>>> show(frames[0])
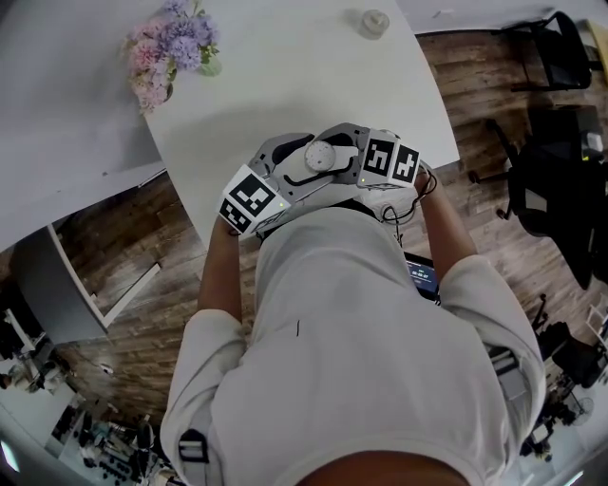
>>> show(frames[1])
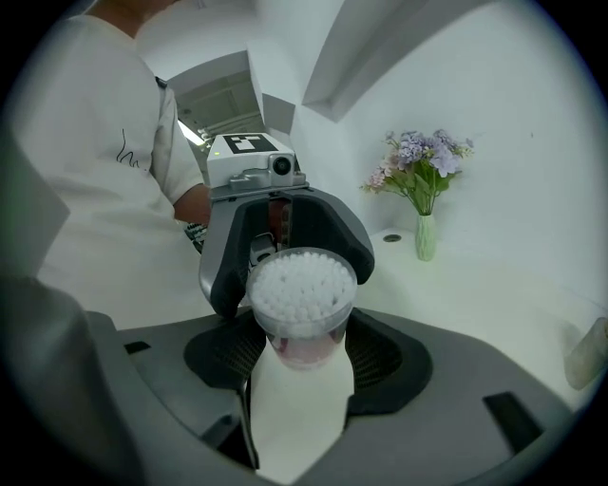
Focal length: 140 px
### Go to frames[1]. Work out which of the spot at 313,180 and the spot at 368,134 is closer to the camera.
the spot at 368,134

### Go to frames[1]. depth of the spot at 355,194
0.785 meters

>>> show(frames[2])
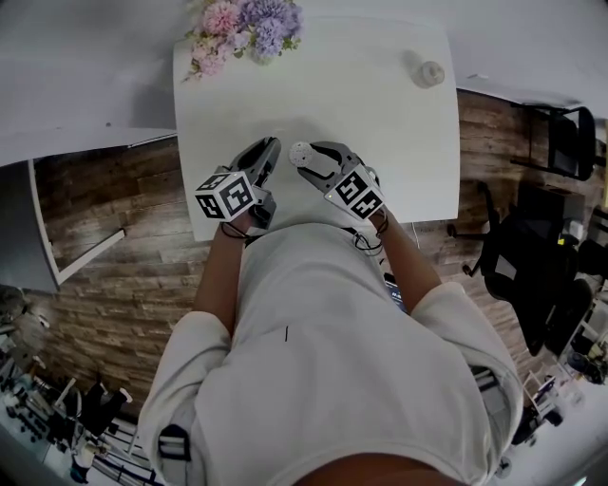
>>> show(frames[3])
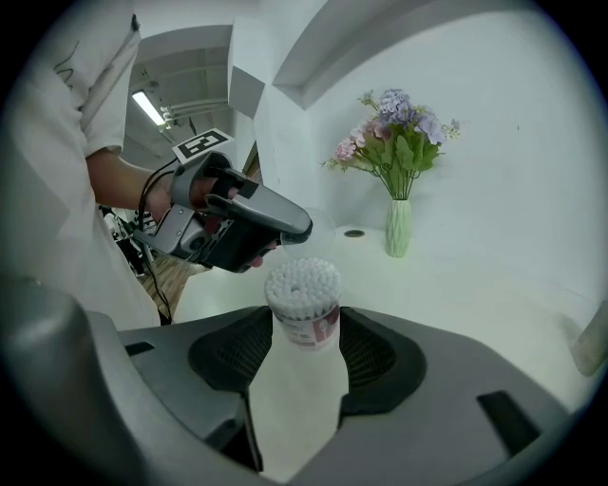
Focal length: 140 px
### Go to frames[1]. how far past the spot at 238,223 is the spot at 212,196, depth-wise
0.021 meters

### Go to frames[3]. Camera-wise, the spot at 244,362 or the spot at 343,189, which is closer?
the spot at 244,362

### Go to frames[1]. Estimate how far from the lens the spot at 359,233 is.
0.096 meters

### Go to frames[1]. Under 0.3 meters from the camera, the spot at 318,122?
nope

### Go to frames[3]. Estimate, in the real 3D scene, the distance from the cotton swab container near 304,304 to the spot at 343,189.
0.561 meters

